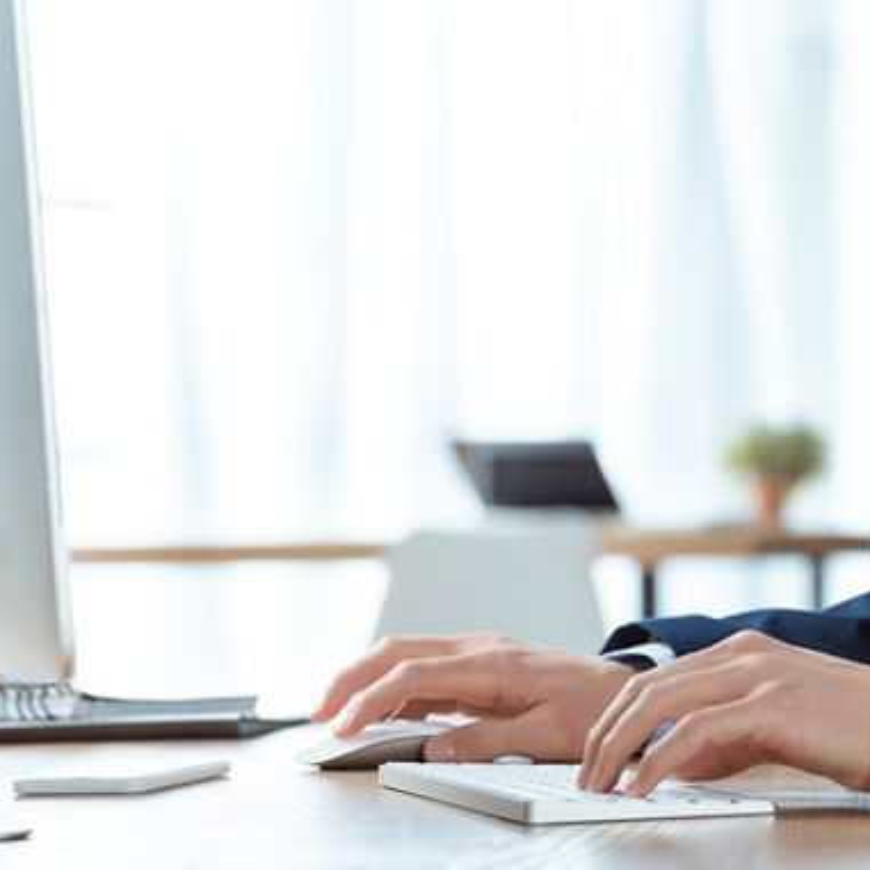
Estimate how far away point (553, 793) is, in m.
2.092
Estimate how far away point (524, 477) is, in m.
4.414
